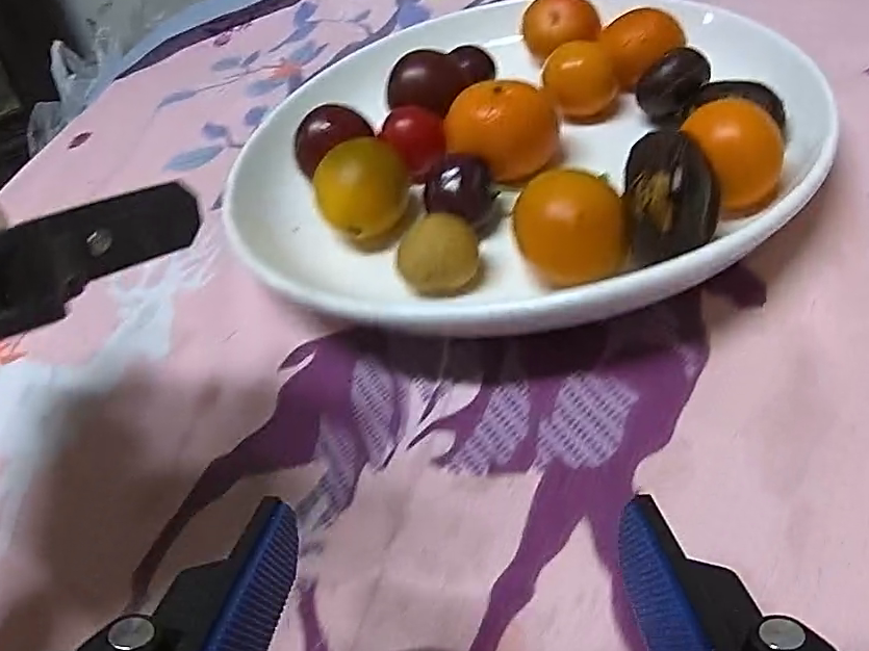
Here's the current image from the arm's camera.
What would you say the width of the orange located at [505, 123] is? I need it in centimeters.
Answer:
Roughly 4.4 centimeters.
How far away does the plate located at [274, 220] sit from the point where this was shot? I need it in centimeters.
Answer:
Roughly 26.0 centimeters from the viewpoint.
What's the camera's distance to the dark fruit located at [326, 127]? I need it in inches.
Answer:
Roughly 10.2 inches.
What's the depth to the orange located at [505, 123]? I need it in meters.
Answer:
It's roughly 0.232 meters from the lens.
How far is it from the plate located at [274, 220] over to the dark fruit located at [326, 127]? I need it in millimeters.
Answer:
Straight line: 46 millimeters.
